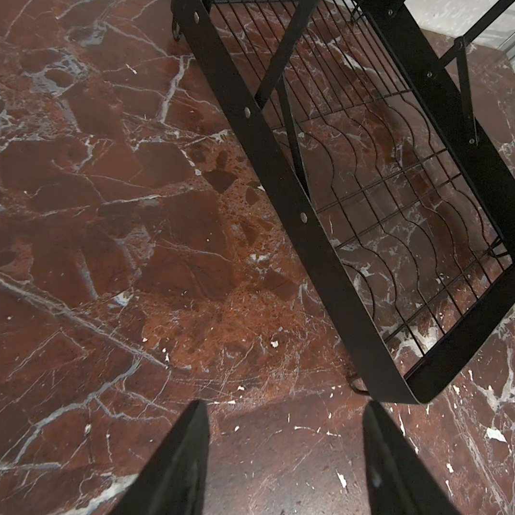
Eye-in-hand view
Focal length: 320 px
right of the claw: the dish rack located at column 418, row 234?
yes
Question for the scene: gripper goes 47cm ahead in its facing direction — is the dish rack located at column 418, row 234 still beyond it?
no
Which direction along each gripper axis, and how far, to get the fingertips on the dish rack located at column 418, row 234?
right by 15.5cm, down by 8.6cm, forward by 28.6cm
